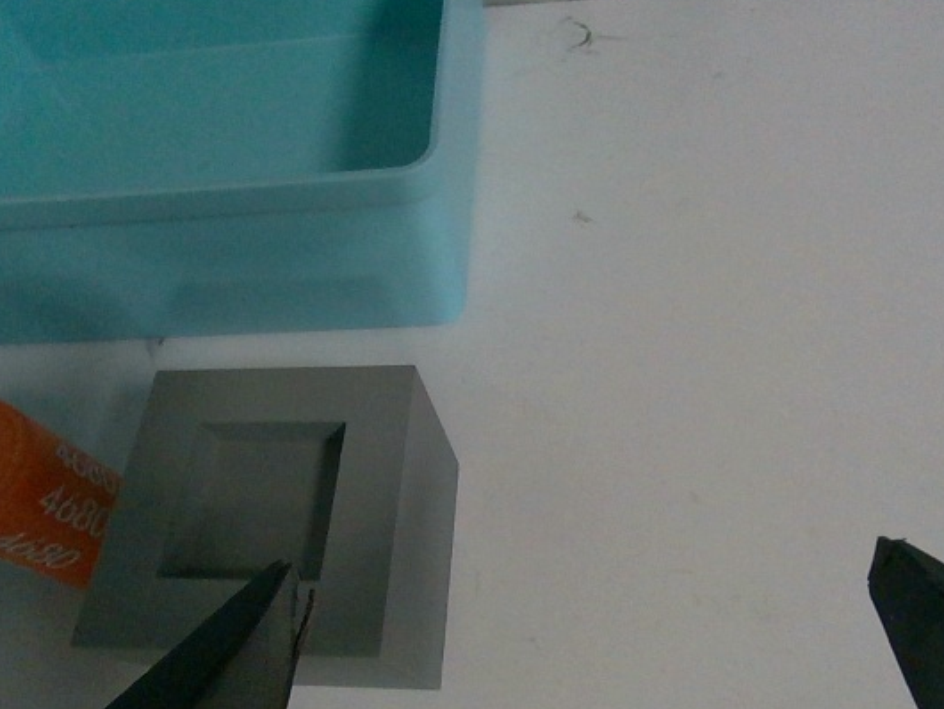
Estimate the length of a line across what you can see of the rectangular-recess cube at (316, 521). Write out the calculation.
True span: about 11.2 cm
Edge pixels: (116, 506), (451, 532)
Span in the image = sqrt((451 - 116)^2 + (532 - 506)^2) = 336 px
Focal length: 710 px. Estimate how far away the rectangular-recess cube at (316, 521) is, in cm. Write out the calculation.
Distance = focal length * true span / span in the image = 710 * 11.2 / 336 = 23.7 cm
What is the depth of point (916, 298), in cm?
30.9
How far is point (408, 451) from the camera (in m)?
0.214
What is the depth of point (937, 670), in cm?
8.9
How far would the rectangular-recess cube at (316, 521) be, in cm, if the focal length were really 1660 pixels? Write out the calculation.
Distance = focal length * true span / span in the image = 1660 * 11.2 / 336 = 55.3 cm
